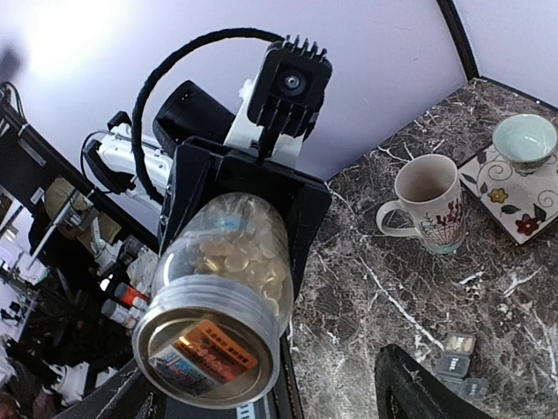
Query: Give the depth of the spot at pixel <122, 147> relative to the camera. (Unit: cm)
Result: Around 38.0 cm.
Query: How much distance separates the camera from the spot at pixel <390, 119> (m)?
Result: Around 0.730 m.
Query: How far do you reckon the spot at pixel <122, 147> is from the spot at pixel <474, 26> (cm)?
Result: Around 80.7 cm.
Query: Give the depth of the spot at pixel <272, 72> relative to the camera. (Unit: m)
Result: Around 0.144 m.
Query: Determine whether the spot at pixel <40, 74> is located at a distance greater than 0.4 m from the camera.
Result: Yes.
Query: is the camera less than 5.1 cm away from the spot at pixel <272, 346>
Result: No.
